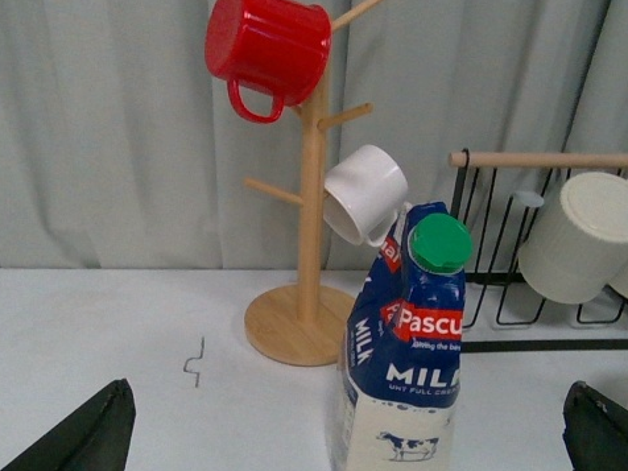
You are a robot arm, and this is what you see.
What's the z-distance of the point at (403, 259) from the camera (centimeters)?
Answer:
29.2
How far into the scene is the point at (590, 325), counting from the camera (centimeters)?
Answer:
55.1
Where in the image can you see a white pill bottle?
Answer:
not in frame
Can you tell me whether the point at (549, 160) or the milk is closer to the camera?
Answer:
milk
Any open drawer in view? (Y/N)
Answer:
N
